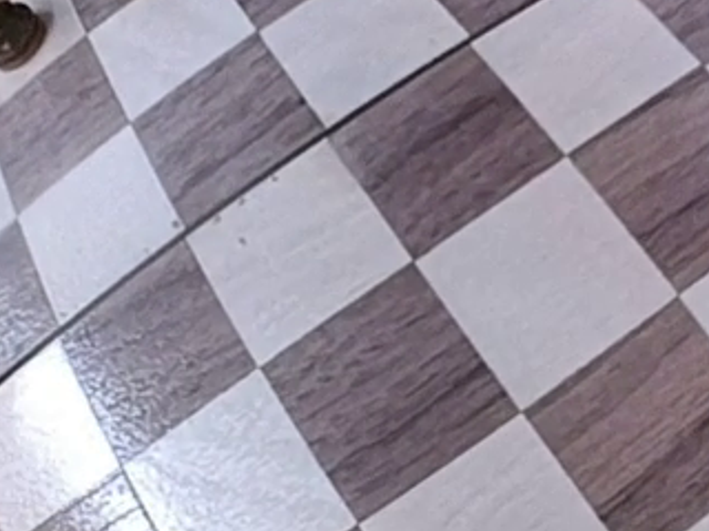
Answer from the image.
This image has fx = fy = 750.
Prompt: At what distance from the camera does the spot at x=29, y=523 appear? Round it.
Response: I'd estimate 5 in.

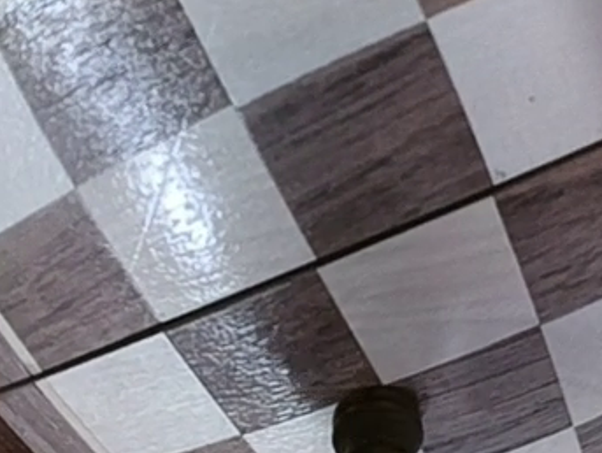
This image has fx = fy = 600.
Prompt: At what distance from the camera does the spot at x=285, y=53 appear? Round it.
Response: I'd estimate 3 in.

